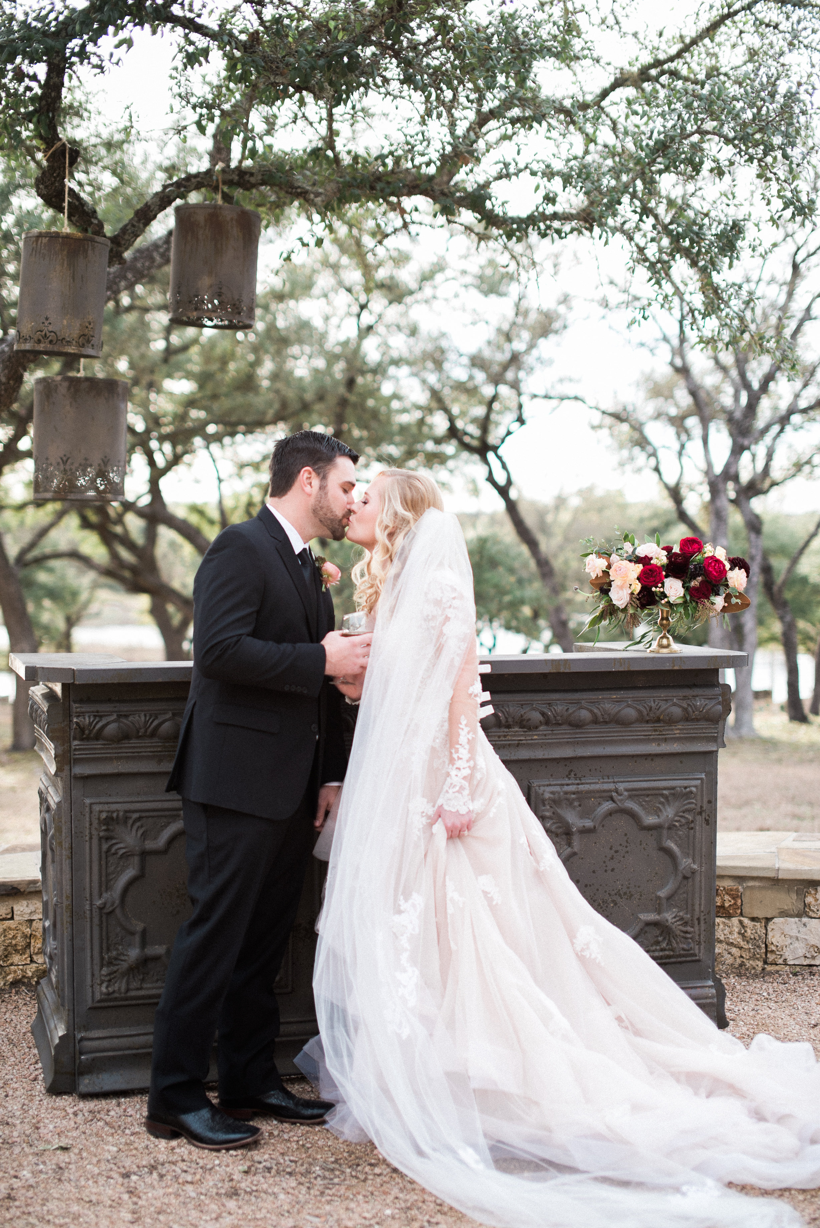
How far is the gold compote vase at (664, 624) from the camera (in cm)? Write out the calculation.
Edge pixels: (664, 604), (664, 652)
True span ≈ 19.5 cm
Span in the image = 652 - 604 = 48 px
Focal length ≈ 1060 px
Distance = focal length · true span / span in the image = 1060 · 19.5 / 48 = 430.6 cm
